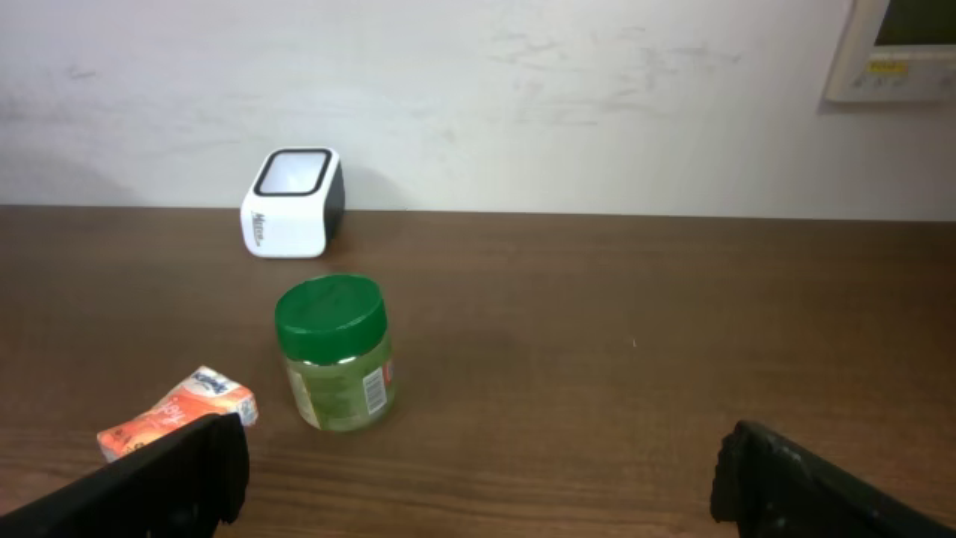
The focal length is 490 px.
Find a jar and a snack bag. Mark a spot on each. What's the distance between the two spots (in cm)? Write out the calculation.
Jar: pixel (330, 311), depth ≈ 29.0 cm
Snack bag: pixel (206, 393), depth ≈ 30.6 cm
Gap across the image ≈ 10.0 cm
Depth gap = 30.6 − 29.0 = 1.6 cm
Straight-line distance = √(gap across the image² + depth gap²) = √(10.0² + 1.6²) = 10.1 cm
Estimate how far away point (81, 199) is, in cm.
67.9
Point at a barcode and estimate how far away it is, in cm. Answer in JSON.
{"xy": [377, 398], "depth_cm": 31.2}
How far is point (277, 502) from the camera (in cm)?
27.2
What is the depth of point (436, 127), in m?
0.584
